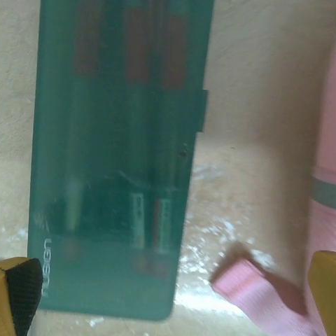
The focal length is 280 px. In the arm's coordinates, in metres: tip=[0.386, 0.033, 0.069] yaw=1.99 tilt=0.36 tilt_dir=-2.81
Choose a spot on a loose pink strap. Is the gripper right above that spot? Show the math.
Loose pink strap: pixel (253, 291)
Where the gripper would land: (171, 237)
Offset right in the image ≈ 0.045 m
Offset up in the image ≈ -0.036 m
Image right, in the arm's axes = (cos(yaw), sin(yaw)) = (cos(1.99), sin(1.99)) = (-0.407, 0.913)
Image up, in the arm's axes = (-sin(yaw), cos(yaw)) = (-0.913, -0.407)
Move = offset right × image right + offset up × image up = 0.045 × (-0.407, 0.913) + (-0.036) × (-0.913, -0.407) = (0.015, 0.056) m
Goal = tip + move = (0.386, 0.033) + (0.015, 0.056) = (0.401, 0.089) m
Length of the move = √(0.015² + 0.056²) = 0.058 m
Lined up (within 0.02 m)? 0.058 ≥ 0.02, so no
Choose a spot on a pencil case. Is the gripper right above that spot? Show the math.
Pencil case: pixel (117, 161)
Where the gripper would land: (171, 237)
Offset right in the image ≈ -0.023 m
Offset up in the image ≈ 0.034 m
Image right, in the arm's axes = (cos(yaw), sin(yaw)) = (cos(1.99), sin(1.99)) = (-0.407, 0.913)
Image up, in the arm's axes = (-sin(yaw), cos(yaw)) = (-0.913, -0.407)
Move = offset right × image right + offset up × image up = -0.023 × (-0.407, 0.913) + 0.034 × (-0.913, -0.407) = (-0.022, -0.035) m
Goal = tip + move = (0.386, 0.033) + (-0.022, -0.035) = (0.364, -0.002) m
Length of the move = √((-0.022)² + (-0.035)²) = 0.041 m
Lined up (within 0.02 m)? 0.041 ≥ 0.02, so no
